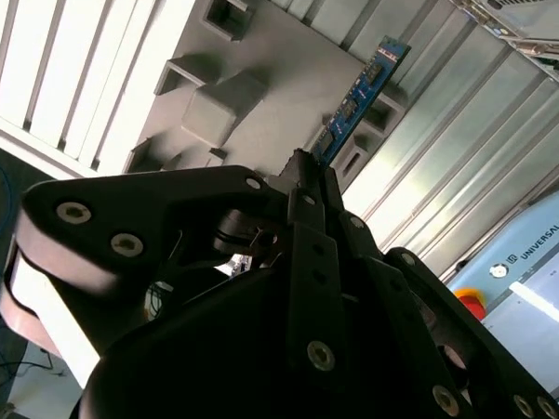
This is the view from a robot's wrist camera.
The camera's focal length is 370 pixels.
1. Can you estimate how far pixel (269, 285) is from the table slats seen at (39, 68)? No need to be exact. Write numbers in words.
thirty-nine centimetres
2. Determine whether pixel (69, 395) is positioned farther from the camera than pixel (399, 92). Answer yes or no.
yes
3. When you look at this picture and think about how far things are from the camera, which would you say is nearer, pixel (180, 274) or the table slats seen at (39, 68)?
pixel (180, 274)
